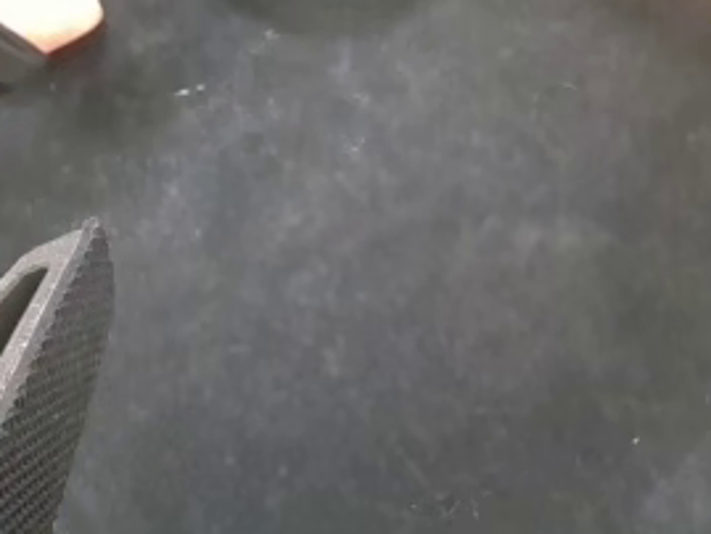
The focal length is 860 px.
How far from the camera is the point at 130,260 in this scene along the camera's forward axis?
284 millimetres

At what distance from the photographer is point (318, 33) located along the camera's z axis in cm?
31.2

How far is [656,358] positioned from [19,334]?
191 mm

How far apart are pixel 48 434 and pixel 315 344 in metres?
0.16

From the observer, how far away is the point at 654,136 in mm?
276

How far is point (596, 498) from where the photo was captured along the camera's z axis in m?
0.23

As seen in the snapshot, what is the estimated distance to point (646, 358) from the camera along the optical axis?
0.25 m

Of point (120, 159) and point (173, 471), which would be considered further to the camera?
point (120, 159)

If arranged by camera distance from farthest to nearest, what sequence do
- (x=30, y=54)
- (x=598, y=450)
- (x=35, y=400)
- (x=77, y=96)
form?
1. (x=77, y=96)
2. (x=30, y=54)
3. (x=598, y=450)
4. (x=35, y=400)

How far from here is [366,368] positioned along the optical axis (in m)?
0.26

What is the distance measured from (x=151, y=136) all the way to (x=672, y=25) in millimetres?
182

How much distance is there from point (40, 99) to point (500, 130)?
0.17 meters

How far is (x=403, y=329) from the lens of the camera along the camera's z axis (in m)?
0.26

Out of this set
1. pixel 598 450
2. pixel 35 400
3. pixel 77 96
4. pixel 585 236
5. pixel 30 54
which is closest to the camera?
pixel 35 400

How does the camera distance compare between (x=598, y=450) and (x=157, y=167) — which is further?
(x=157, y=167)

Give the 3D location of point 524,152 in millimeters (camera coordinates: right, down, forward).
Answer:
(55, -37, 280)

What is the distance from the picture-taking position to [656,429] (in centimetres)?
23.8

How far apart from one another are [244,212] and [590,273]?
4.44 inches

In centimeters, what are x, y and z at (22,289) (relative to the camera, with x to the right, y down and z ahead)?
(-4.4, 0.3, 11.4)

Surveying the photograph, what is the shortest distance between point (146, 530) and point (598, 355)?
14.2cm

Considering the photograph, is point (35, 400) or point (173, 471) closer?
point (35, 400)

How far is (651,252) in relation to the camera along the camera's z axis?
0.26 m

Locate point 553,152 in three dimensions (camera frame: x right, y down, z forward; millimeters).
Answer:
(64, -37, 278)
